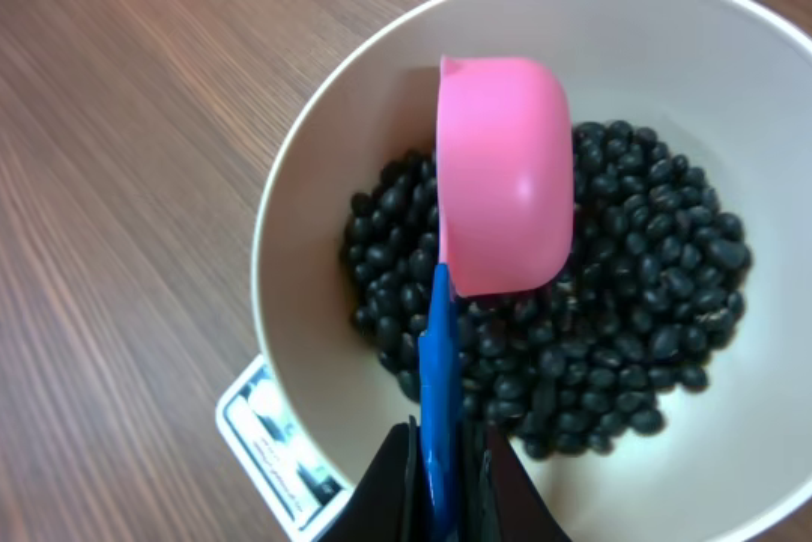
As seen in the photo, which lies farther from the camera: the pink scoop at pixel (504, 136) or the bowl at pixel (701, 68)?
It's the bowl.
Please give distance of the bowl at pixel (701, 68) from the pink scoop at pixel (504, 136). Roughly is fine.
~0.07 m
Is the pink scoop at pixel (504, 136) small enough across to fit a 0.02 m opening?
No
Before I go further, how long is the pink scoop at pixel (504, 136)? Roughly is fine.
About 0.07 m.
